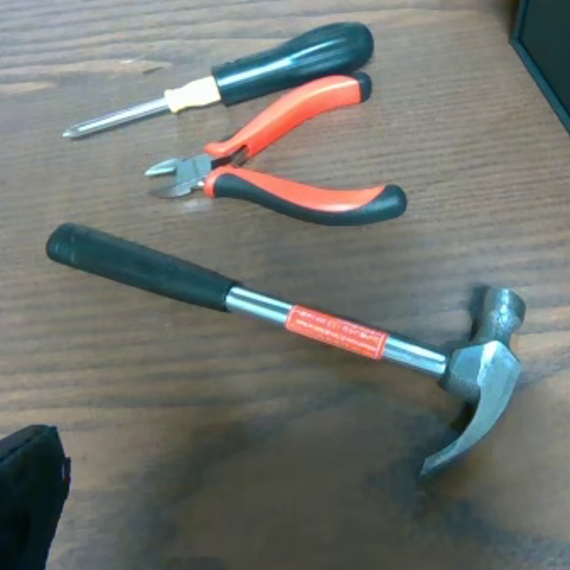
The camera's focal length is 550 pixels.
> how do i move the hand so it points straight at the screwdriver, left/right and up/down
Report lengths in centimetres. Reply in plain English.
Just 0.5 cm to the left and 5.0 cm up.
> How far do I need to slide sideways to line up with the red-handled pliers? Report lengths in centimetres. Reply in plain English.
Estimate: 0.5 cm to the left.
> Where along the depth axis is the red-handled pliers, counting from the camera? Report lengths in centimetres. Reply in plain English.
21.2 cm.
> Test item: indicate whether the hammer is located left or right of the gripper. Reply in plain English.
From what I can see, right.
